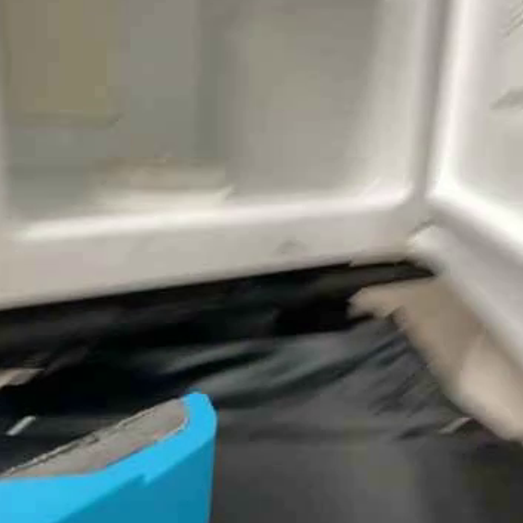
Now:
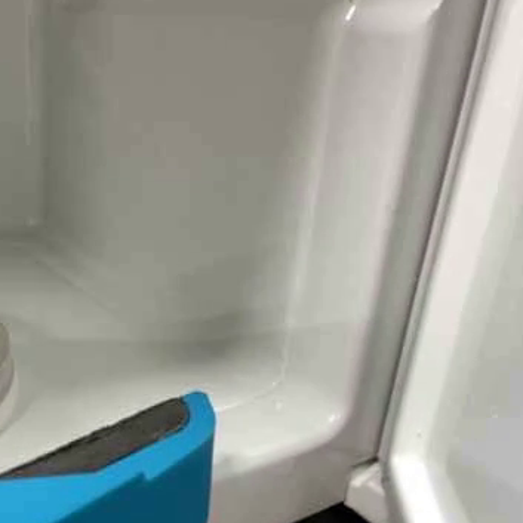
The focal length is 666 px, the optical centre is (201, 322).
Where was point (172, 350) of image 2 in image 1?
[292, 189]
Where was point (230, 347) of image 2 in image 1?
[328, 177]
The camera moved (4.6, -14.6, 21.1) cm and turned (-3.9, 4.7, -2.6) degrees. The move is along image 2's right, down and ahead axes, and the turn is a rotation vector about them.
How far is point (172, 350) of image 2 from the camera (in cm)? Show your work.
Same point in image 1: (292, 189)
Lens distortion: small
With the camera's turn undone = (292, 189) rotated by (3.9, -4.7, 2.6) degrees = (245, 146)
Disparity in y = 146 - 350 = -204 px
Pixels from centre = 146 - 322 = -176 px
Depth = (focal length × move down - pixels from centre × move ahead) / disparity = (666 × (-14.6) - (-176) × 21.1) / (-204) = (-9723.6 - (-3713.6)) / (-204) = -6010 / (-204) = 29.5 cm
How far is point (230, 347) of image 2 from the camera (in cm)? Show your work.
Same point in image 1: (328, 177)
Lens distortion: small
With the camera's turn undone = (328, 177) rotated by (3.9, -4.7, 2.6) degrees = (281, 136)
Disparity in y = 136 - 347 = -211 px
Pixels from centre = 136 - 322 = -186 px
Depth = (focal length × move down - pixels from centre × move ahead) / disparity = (666 × (-14.6) - (-186) × 21.1) / (-211) = (-9723.6 - (-3924.6)) / (-211) = -5799 / (-211) = 27.5 cm
